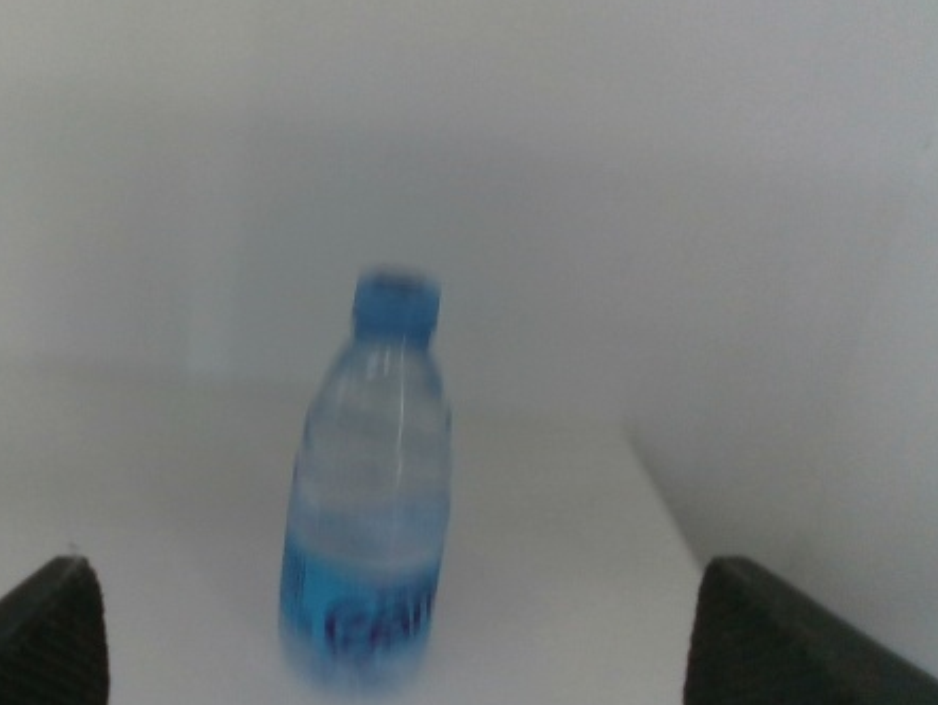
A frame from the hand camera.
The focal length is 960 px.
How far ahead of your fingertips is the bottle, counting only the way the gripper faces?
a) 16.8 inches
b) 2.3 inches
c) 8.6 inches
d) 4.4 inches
c) 8.6 inches
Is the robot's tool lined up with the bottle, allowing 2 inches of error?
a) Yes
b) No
b) No
